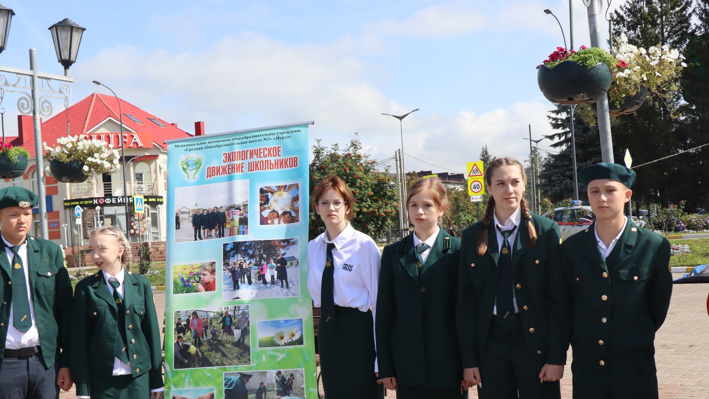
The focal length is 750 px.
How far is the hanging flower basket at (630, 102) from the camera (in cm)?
710.2
